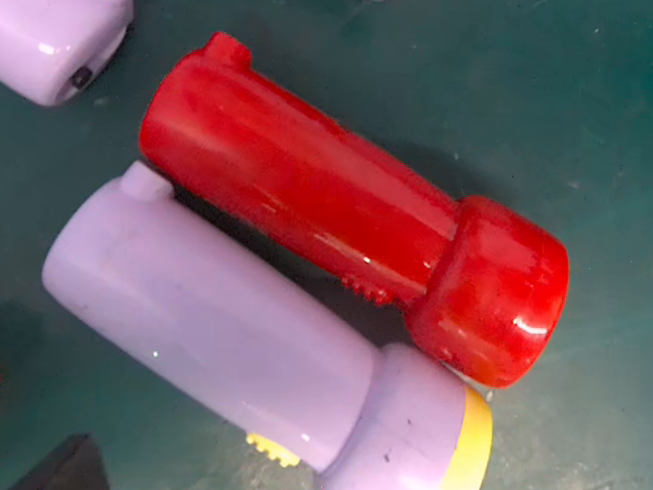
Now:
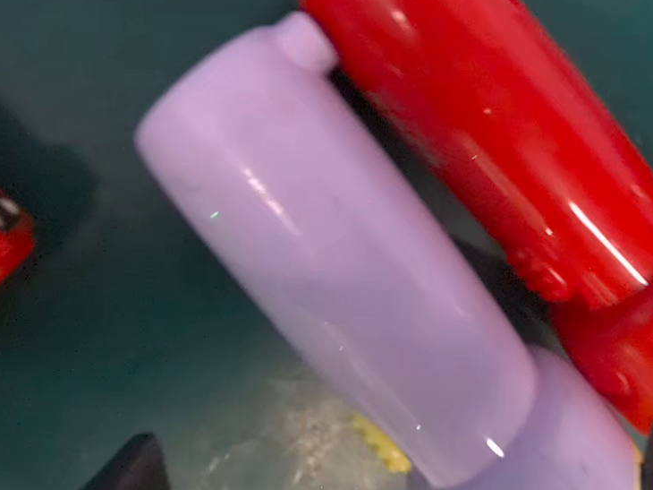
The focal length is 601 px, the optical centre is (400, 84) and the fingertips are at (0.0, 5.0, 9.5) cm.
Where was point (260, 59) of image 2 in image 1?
[109, 204]
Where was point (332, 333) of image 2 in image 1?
[204, 381]
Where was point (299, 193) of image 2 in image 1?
[155, 289]
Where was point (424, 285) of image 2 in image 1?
[265, 325]
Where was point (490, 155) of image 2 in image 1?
[294, 218]
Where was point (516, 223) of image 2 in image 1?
[334, 259]
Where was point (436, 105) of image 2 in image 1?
[246, 195]
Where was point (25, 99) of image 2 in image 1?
out of view
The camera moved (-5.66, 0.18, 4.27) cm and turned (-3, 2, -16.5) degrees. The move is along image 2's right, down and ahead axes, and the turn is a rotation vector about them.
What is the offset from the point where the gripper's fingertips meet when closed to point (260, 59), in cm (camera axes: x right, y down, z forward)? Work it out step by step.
In image 1: (109, 204)
Lens distortion: small
With the camera's turn undone = (109, 204) rotated by (3, -2, 16.5) degrees = (66, 83)
Parallax in x = 66 − 260 = -194 px
Pixels from centre = 66 − 400 = -334 px
Depth = (focal length × move right − pixels from centre × move ahead) ÷ parallax = (601 × (-5.66) − (-334) × 4.27) ÷ (-194) = (-3401.66 − (-1426.18)) ÷ (-194) = -1975.48 ÷ (-194) = 10.2 cm
Right of the camera = (x − centre x) × depth ÷ focal length = (260 − 400) × 10.2 ÷ 601 = -2.4 cm
Down from the camera = (y − centre y) × depth ÷ focal length = (59 − 84) × 10.2 ÷ 601 = -0.4 cm
Offset = (right, down, depth) − fingertips = (-2.4, -0.4, 10.2) − (0.0, 5.0, 9.5) = (-2.4, -5.4, 0.7) cm
Is that point where the fingertips would close? no
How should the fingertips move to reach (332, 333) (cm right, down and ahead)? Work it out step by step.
In image 1: (204, 381)
Lens distortion: small
With the camera's turn undone = (204, 381) rotated by (3, -2, 16.5) degrees = (114, 277)
Parallax in x = 114 − 332 = -218 px
Pixels from centre = 114 − 400 = -286 px
Depth = (focal length × move right − pixels from centre × move ahead) ÷ parallax = (601 × (-5.66) − (-286) × 4.27) ÷ (-218) = (-3401.66 − (-1221.22)) ÷ (-218) = -2180.44 ÷ (-218) = 10.0 cm
Right of the camera ≈ -1.1 cm
Down from the camera ≈ 3.9 cm
Offset = (right, down, depth) − fingertips = (-1.1, 3.9, 10.0) − (0.0, 5.0, 9.5) = (-1.1, -1.1, 0.5) cm
Is that point where the fingertips would close? maybe
